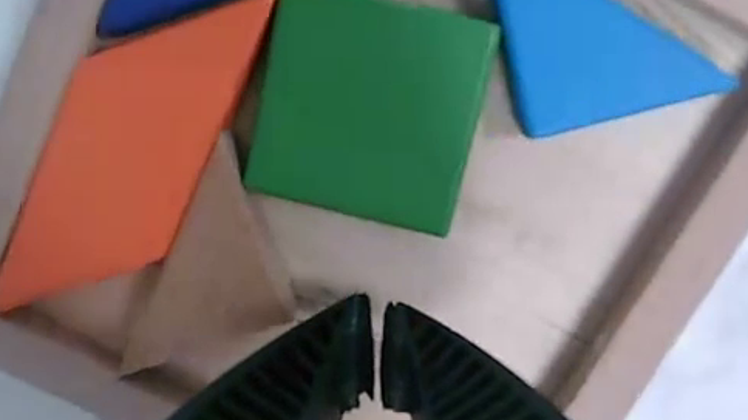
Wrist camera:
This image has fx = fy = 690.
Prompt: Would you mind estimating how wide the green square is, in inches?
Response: Around 1.4in.

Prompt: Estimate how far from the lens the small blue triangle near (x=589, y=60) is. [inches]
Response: Around 4.4in.

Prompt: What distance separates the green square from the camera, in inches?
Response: Around 4.4in.

